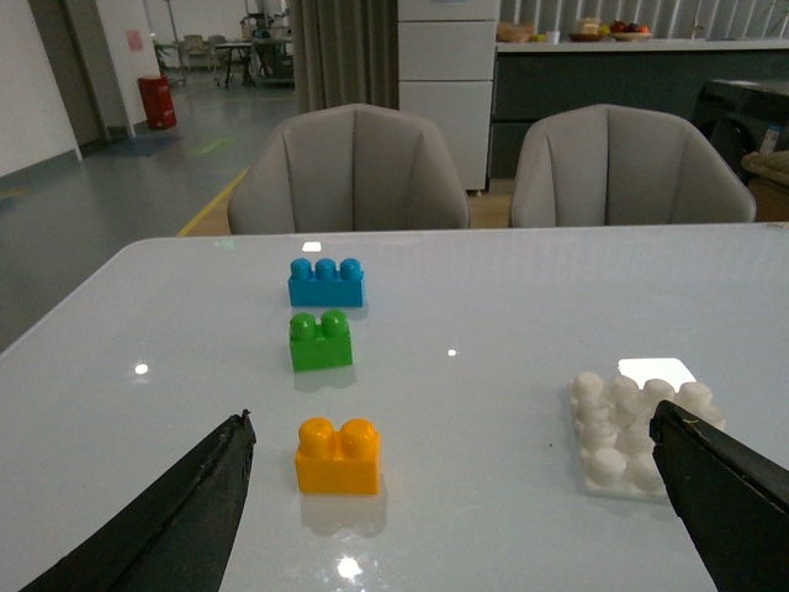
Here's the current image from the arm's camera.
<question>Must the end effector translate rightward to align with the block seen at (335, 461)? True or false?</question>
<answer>False</answer>
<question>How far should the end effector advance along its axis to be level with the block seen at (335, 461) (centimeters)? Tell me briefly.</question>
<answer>Approx. 18.3 cm.</answer>
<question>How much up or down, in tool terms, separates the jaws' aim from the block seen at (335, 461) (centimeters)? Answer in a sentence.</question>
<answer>Go 21.8 cm down.</answer>
